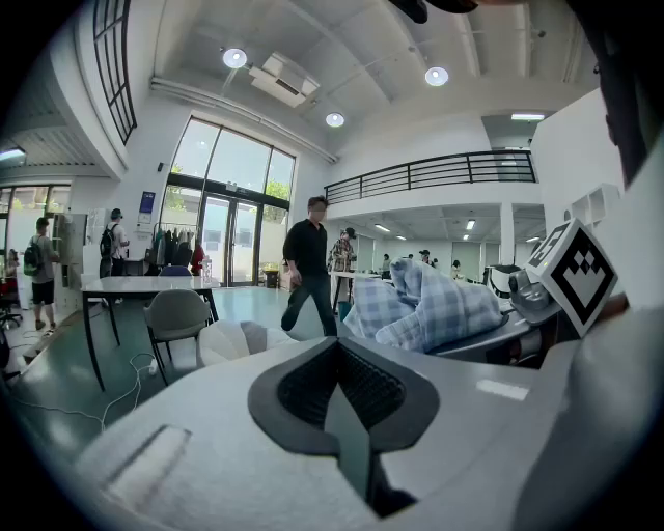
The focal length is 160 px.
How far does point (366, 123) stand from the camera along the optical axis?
4077 millimetres

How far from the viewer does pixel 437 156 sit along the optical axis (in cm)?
289.1

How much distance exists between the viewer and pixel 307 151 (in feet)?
14.884

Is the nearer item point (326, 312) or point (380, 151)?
point (326, 312)

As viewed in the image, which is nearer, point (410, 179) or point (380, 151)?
point (410, 179)

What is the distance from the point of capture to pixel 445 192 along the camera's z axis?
2740 millimetres

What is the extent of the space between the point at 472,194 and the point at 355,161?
3.482 m

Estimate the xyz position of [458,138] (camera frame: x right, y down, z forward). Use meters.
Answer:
(2.902, -2.900, 2.505)

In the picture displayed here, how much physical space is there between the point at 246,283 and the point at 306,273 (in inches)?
122.25

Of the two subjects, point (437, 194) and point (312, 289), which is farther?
point (437, 194)

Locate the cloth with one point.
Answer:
(437, 306)

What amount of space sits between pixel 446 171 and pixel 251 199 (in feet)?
15.859

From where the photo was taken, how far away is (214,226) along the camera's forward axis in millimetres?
3201

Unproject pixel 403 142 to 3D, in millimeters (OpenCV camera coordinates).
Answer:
(1862, -3228, 3424)

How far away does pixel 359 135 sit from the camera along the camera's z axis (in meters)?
4.300

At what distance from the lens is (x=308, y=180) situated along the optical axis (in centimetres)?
475.0

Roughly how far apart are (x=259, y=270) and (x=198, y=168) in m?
3.056

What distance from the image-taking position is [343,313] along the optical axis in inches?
90.28
